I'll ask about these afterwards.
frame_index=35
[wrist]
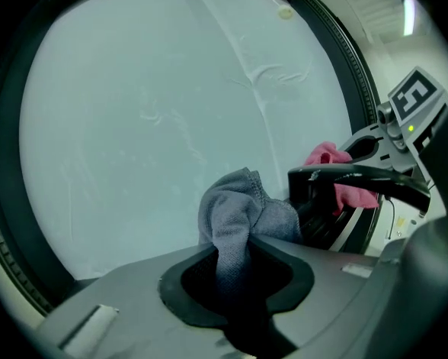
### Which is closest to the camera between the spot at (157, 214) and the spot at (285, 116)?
the spot at (157, 214)

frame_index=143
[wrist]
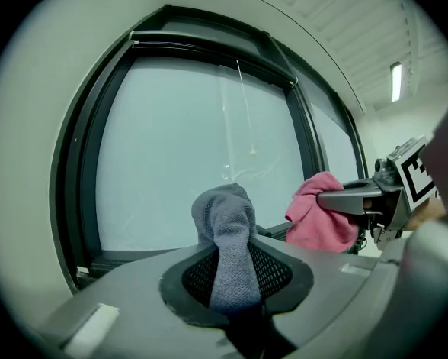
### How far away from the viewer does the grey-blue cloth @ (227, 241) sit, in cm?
roughly 9.1 centimetres

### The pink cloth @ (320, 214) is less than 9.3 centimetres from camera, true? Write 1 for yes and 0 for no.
0

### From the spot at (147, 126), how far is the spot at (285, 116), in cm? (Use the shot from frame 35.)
roughly 18.3 centimetres

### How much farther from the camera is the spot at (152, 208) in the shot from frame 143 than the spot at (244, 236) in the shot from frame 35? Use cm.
17.5 centimetres

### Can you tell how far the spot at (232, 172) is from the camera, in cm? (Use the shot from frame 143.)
roughly 35.8 centimetres

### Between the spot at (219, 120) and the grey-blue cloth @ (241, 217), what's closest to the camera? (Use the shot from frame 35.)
the grey-blue cloth @ (241, 217)

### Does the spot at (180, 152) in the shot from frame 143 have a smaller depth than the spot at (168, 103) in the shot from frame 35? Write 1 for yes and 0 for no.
0

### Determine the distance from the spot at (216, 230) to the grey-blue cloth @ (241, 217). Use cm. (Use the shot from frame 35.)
roughly 2.4 centimetres

